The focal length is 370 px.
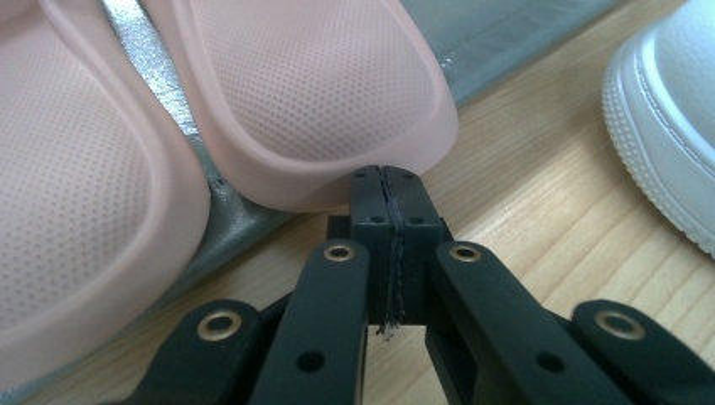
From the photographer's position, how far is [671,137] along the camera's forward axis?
0.123m

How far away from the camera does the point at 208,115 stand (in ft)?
0.352

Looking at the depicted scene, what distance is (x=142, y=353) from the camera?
114mm

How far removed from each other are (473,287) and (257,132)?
0.077 m

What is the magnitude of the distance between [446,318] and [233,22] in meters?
0.111

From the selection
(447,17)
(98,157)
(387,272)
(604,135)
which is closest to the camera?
(387,272)

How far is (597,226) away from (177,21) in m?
0.169

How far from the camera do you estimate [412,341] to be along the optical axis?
0.119 m

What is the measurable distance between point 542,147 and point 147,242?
0.500ft

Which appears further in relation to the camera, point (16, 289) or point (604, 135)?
point (604, 135)

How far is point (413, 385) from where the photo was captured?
113 mm

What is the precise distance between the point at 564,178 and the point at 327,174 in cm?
10.5

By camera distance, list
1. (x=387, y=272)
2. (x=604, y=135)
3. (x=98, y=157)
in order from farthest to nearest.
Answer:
(x=604, y=135) → (x=98, y=157) → (x=387, y=272)

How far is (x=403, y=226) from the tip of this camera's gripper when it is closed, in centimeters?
3.2

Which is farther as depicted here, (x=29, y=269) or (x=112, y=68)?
(x=112, y=68)

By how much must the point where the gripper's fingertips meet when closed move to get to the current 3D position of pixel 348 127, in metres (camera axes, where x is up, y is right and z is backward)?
(0.018, -0.008, -0.003)

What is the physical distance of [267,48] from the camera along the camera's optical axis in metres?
0.119

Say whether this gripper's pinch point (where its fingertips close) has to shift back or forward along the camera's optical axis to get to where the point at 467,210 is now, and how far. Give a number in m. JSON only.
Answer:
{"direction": "forward", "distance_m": 0.034}

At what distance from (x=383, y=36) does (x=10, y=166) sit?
117mm

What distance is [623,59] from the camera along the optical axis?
14.1 cm

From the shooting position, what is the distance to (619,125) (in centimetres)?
13.8

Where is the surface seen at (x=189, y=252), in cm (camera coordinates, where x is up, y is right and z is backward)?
(-1.4, -4.9, -10.6)

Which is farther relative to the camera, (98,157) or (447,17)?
(447,17)

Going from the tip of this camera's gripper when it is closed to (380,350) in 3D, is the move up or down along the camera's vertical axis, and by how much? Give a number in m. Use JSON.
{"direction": "down", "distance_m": 0.052}

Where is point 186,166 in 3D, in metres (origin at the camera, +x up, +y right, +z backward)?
(0.011, -0.053, -0.112)

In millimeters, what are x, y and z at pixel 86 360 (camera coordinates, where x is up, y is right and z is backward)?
(-49, -84, -112)

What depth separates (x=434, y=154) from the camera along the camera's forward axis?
11.0cm
